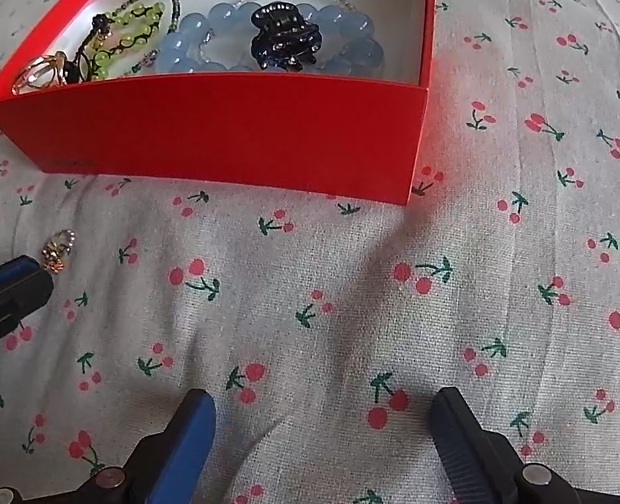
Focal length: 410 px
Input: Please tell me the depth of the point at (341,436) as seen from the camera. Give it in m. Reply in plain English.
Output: About 0.110 m from the camera.
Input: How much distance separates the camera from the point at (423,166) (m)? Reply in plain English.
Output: The point at (423,166) sits about 0.142 m away.
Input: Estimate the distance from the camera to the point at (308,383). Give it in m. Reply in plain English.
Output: 0.119 m.
